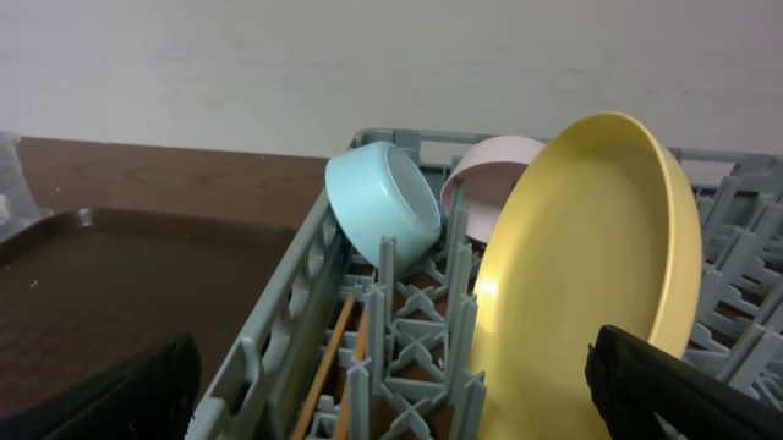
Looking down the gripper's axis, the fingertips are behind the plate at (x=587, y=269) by 11cm.
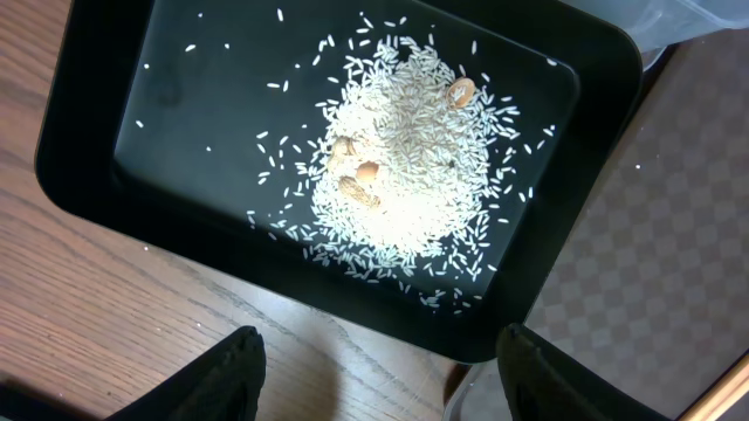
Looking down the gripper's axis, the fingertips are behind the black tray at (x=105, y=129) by 15cm.
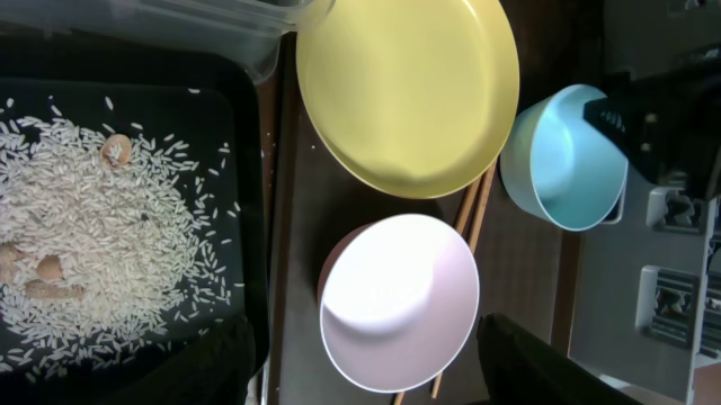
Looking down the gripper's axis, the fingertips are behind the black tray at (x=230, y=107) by 16cm.
